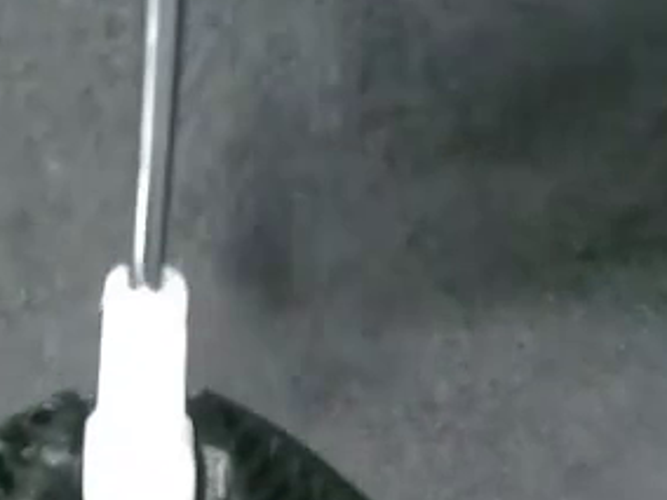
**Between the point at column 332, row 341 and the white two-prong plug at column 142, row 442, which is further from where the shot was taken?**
the point at column 332, row 341

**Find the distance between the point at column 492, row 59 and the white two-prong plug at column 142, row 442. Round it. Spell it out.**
two inches

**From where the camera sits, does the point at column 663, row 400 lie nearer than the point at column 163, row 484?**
no

